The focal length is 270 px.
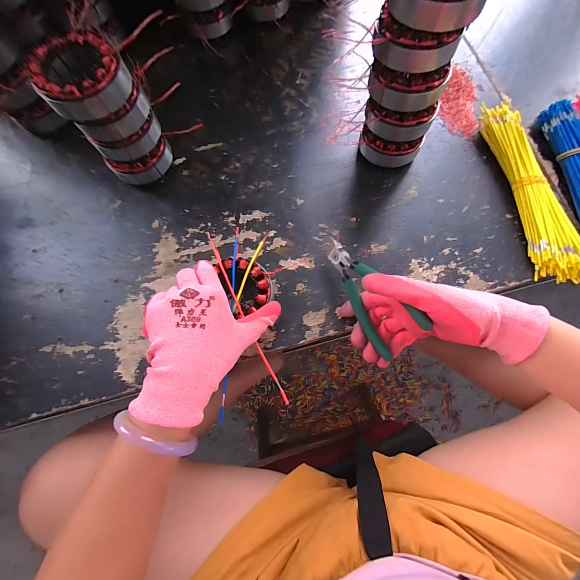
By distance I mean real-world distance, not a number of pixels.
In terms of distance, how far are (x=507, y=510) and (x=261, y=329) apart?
38.0 centimetres

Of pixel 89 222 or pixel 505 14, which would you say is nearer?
pixel 89 222

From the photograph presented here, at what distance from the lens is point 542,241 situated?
1.074 feet

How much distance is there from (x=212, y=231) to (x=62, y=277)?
207mm

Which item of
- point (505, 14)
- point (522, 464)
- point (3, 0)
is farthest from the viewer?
point (505, 14)

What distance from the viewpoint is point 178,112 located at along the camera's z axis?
0.44 metres

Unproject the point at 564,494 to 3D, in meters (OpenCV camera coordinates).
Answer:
(0.331, 0.246, 0.319)

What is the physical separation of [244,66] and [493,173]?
44.2cm

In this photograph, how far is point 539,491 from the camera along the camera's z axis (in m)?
0.33

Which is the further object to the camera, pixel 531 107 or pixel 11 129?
pixel 11 129

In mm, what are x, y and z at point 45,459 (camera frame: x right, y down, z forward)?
(-297, 206, 335)

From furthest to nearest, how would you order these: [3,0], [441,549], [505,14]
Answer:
[505,14], [3,0], [441,549]

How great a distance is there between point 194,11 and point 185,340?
540 millimetres

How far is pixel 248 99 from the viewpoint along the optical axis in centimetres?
44.4

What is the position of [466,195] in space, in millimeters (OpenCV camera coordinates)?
(250, -134, 373)

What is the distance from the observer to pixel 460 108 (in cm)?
40.8

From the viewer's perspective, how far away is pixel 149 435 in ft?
0.71

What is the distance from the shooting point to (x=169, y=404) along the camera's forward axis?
0.21 m

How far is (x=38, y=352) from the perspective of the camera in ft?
1.11

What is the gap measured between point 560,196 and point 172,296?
517 mm

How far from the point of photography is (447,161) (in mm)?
390

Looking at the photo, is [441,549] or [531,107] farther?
[531,107]

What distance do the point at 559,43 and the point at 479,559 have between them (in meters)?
0.76
